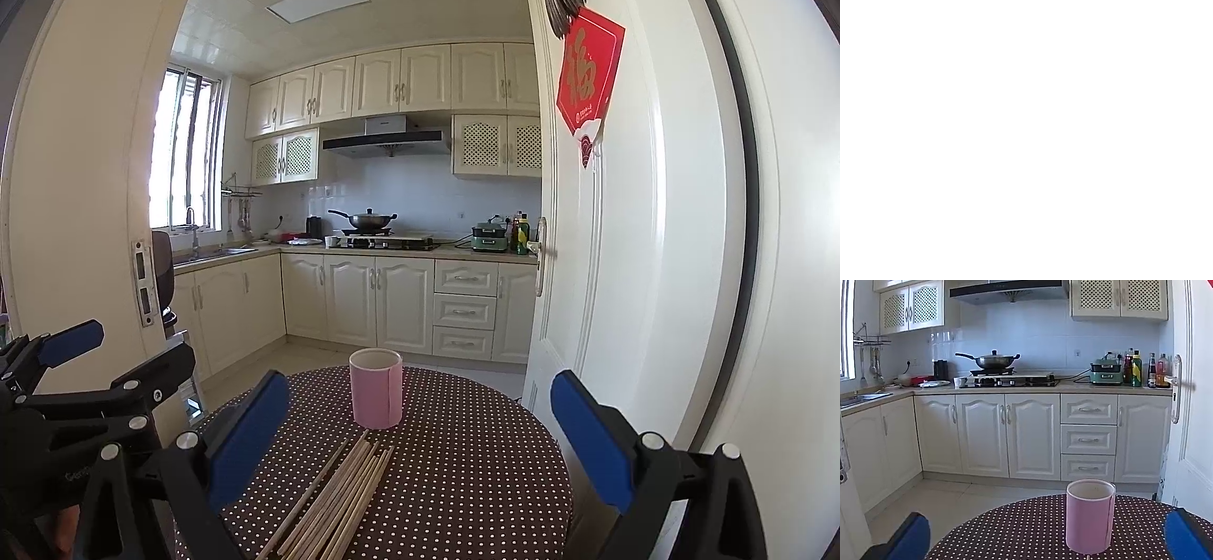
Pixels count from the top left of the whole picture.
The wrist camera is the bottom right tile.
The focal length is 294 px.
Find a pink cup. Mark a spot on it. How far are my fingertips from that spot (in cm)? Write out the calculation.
Where the fingertips would meet: at (1047, 507), depth ≈ 13.1 cm
Pink cup: at (1089, 516), depth ≈ 44.0 cm
Ahead = object depth - fingertip depth = 44.0 - 13.1 = 30.9 cm
Right of the fingertips ≈ 6.6 cm
Down from the fingertips ≈ 9.8 cm
Total distance = √(ahead² + right² + down²) = √(30.9² + 6.6² + 9.8²) = 33.1 cm
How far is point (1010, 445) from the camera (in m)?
2.124
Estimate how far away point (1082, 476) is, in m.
2.105
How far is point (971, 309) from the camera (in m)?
2.399
